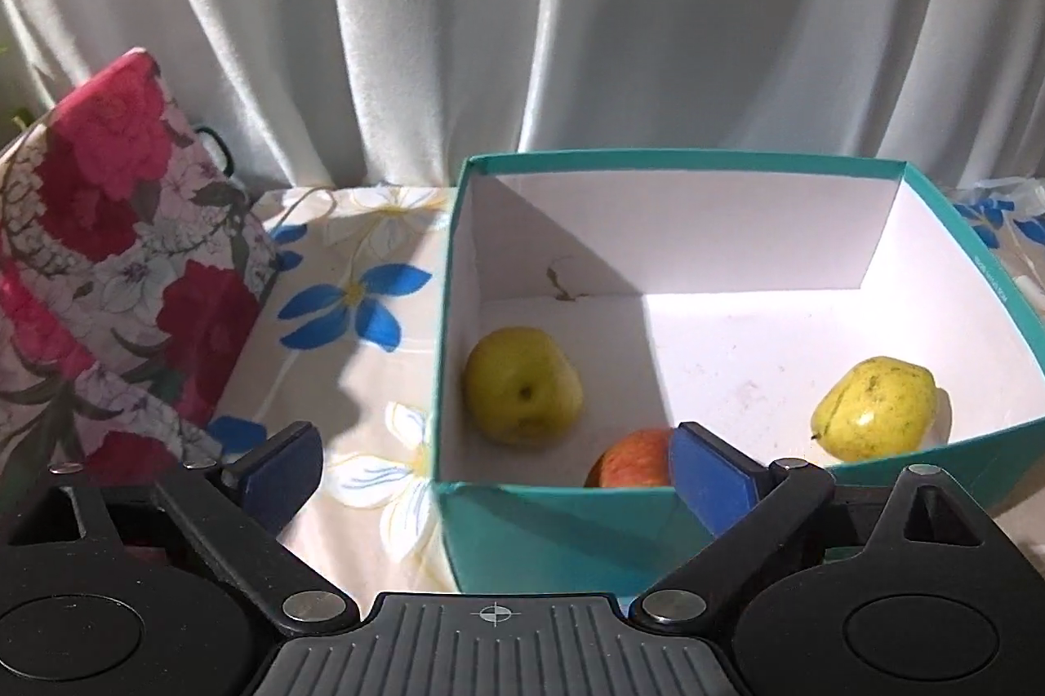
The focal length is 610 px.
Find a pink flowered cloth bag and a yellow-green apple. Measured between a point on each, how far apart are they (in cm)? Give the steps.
Pink flowered cloth bag: pixel (43, 266), depth ≈ 25.9 cm
Yellow-green apple: pixel (522, 384), depth ≈ 28.1 cm
Offset across the image ≈ 25.6 cm
Depth offset = 28.1 - 25.9 = 2.2 cm
Straight-line distance = sqrt(offset across the image^2 + depth offset^2) = sqrt(25.6^2 + 2.2^2) = 25.7 cm
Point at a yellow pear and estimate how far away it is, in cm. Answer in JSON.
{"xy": [873, 409], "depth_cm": 25.8}
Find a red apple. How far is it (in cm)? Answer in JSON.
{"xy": [631, 462], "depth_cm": 24.0}
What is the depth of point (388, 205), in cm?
49.2
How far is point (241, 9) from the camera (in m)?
0.393
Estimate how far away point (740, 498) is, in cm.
10.1
